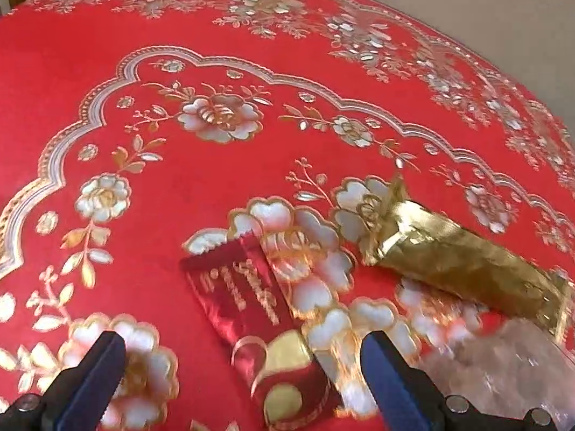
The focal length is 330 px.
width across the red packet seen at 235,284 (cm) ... 3
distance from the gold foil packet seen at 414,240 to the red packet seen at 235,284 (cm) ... 8
